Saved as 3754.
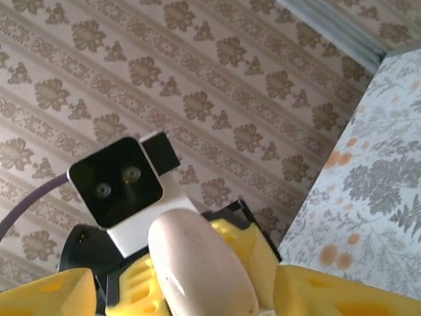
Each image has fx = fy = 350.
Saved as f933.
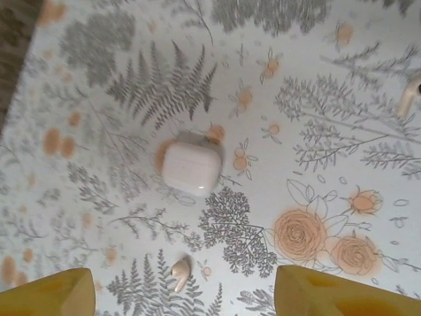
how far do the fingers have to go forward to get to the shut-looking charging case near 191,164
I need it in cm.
About 21.4 centimetres, forward only.
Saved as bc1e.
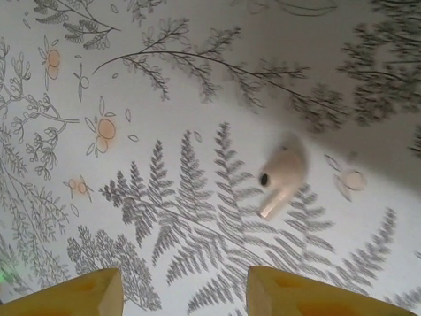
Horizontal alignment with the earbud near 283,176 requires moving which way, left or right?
My answer: right.
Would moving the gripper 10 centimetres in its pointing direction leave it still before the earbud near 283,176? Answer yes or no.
No.
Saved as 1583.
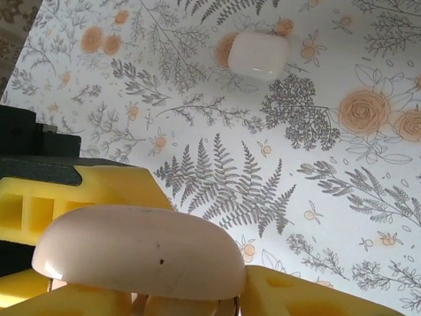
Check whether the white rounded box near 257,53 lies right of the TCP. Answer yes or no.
Yes.
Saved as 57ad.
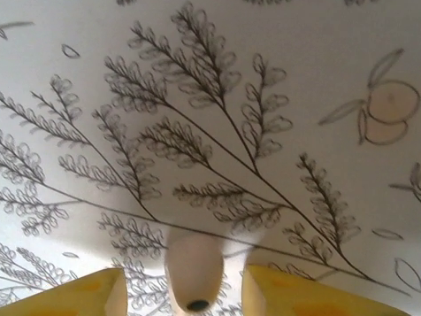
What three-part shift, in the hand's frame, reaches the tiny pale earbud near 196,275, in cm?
0.3 centimetres right, 0.8 centimetres up and 0.6 centimetres back.
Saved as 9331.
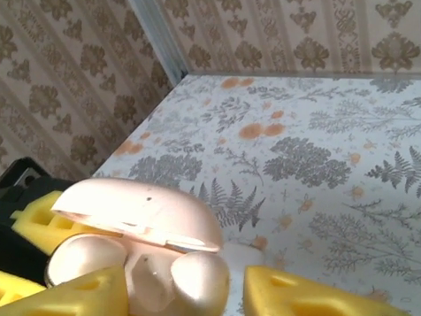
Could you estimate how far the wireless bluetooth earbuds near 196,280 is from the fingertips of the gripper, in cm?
Distance is 0.9 centimetres.
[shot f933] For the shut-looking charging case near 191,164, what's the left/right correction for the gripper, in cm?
Roughly 1.1 centimetres right for the shut-looking charging case near 191,164.
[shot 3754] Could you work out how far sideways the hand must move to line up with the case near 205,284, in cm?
Just about 0.6 centimetres right.
